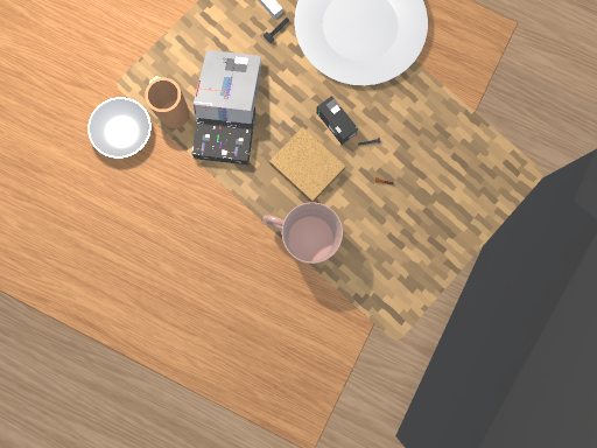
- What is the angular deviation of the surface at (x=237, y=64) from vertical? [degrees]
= 68
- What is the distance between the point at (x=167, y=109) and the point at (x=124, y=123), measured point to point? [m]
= 0.123
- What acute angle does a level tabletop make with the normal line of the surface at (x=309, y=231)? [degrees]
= 90
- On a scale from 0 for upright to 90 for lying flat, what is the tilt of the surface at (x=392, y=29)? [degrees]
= 89
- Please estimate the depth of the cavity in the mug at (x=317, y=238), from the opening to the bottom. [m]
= 0.081
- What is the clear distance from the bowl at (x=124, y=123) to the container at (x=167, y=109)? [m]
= 0.012
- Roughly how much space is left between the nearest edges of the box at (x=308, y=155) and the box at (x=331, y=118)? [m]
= 0.026
